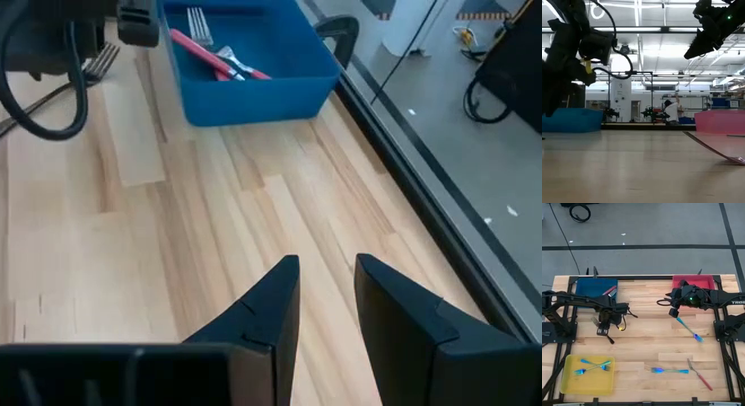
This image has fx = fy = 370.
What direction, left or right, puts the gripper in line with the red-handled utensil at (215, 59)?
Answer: left
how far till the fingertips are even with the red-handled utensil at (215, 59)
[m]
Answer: 0.411
